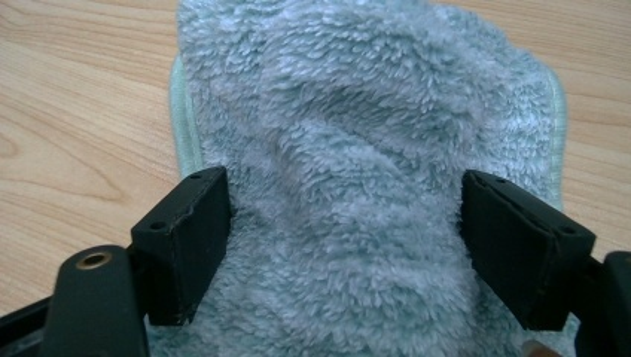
Depth to the spot at pixel 320,235, please. Tell me briefly. Answer: The spot at pixel 320,235 is at a depth of 0.082 m.
Depth to the spot at pixel 246,256, please. Tell me briefly. Answer: The spot at pixel 246,256 is at a depth of 0.087 m.
Depth to the spot at pixel 329,320, please. Tell me briefly. Answer: The spot at pixel 329,320 is at a depth of 0.076 m.
